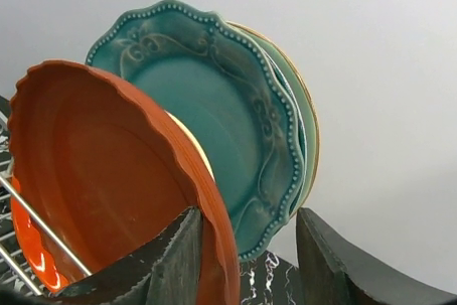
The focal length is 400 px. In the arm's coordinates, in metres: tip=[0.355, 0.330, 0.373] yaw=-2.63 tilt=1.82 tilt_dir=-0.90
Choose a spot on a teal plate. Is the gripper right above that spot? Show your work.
Teal plate: pixel (200, 67)
Going straight down, the gripper lands at: (219, 253)
Error right in the picture ≈ -0.031 m
Error up in the picture ≈ 0.165 m
Picture right, in the arm's axes = (cos(yaw), sin(yaw)) = (cos(-2.63), sin(-2.63)) = (-0.872, -0.490)
Picture up, in the arm's axes = (-sin(yaw), cos(yaw)) = (0.490, -0.872)
Move = error right · picture right + error up · picture up = -0.031 · (-0.872, -0.490) + 0.165 · (0.490, -0.872) = (0.108, -0.129) m
New position = tip + move = (0.355, 0.330) + (0.108, -0.129) = (0.463, 0.201) m
Length of the move = √(0.108² + (-0.129)²) = 0.168 m
Lined up (within 0.02 m)? 0.168 ≥ 0.02, so no
